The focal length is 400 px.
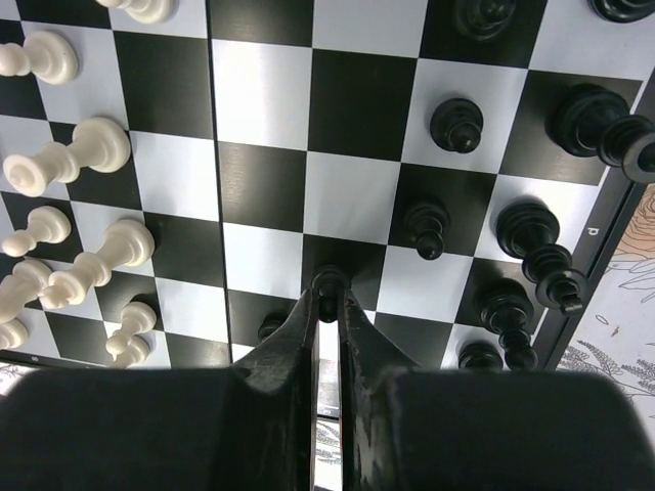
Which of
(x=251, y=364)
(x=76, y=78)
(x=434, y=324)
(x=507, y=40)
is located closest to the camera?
(x=251, y=364)

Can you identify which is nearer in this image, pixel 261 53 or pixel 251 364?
pixel 251 364

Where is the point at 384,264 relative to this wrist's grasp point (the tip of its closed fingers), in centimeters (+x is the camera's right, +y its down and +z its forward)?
(2.2, -1.4, 0.4)

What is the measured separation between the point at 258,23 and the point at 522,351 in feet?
0.430

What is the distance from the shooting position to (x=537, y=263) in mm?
112

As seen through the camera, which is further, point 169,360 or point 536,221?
point 169,360

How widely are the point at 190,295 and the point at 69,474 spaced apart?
153 millimetres

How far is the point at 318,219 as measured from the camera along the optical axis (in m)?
0.148

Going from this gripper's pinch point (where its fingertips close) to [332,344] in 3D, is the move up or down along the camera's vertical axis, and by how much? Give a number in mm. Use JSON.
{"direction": "down", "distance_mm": 22}

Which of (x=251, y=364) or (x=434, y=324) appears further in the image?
(x=434, y=324)

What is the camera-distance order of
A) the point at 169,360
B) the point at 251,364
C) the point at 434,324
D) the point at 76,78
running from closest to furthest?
the point at 251,364, the point at 76,78, the point at 434,324, the point at 169,360

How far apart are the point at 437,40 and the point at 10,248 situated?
0.164m

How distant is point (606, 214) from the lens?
0.131m

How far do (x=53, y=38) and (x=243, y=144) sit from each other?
6.7 cm

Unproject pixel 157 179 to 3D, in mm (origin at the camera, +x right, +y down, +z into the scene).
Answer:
(-65, -26, 149)

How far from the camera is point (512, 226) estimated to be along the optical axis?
130 millimetres

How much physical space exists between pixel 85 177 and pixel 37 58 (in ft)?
0.146

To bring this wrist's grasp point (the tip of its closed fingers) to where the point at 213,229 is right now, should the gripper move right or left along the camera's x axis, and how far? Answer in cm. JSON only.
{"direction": "left", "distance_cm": 4.4}

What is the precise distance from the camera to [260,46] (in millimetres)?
122

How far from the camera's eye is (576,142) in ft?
0.371

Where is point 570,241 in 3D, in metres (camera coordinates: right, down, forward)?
(0.083, -0.003, 0.138)

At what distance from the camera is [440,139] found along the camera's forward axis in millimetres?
120

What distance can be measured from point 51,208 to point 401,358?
6.10 inches

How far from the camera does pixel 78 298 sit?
0.432 feet

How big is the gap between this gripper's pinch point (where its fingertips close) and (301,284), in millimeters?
19

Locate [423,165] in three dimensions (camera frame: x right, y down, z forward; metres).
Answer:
(0.030, -0.028, 0.132)

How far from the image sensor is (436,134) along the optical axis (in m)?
0.122
